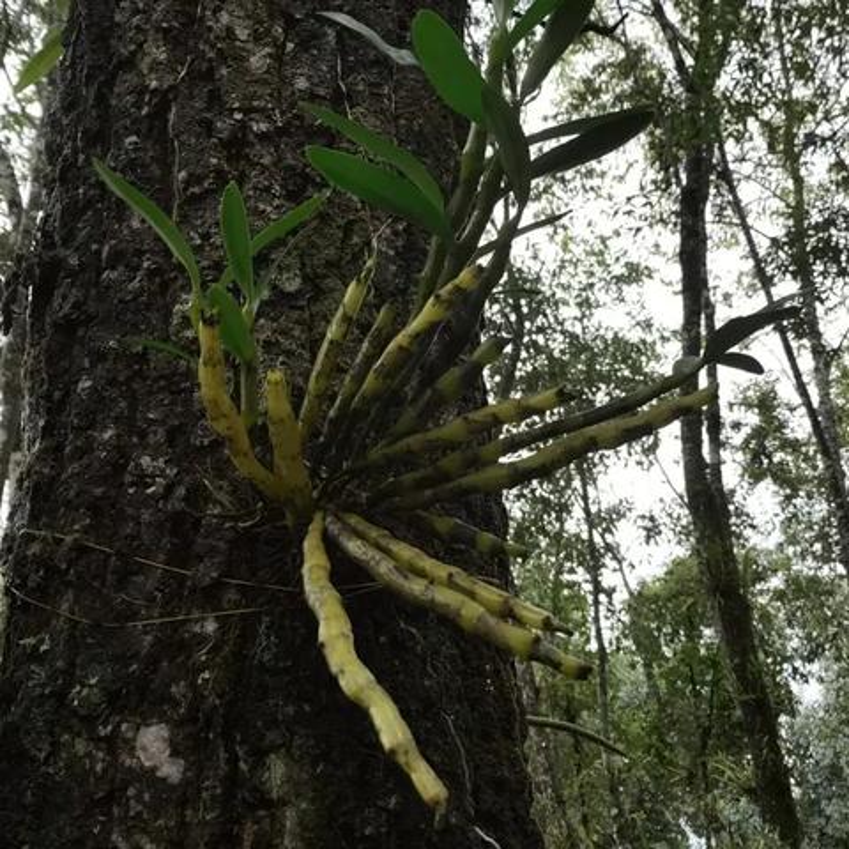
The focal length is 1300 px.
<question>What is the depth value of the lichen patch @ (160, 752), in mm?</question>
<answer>Estimated at 702 mm.</answer>
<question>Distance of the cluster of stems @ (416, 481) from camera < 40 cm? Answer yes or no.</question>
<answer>No.</answer>
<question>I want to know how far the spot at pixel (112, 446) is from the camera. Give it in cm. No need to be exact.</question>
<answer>Approximately 82 cm.</answer>
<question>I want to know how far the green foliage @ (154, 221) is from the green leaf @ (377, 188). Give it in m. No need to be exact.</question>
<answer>approx 0.13 m</answer>
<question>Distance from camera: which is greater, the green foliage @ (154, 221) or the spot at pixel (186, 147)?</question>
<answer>the spot at pixel (186, 147)</answer>
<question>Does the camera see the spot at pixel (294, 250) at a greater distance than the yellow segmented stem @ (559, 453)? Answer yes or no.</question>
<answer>Yes.</answer>
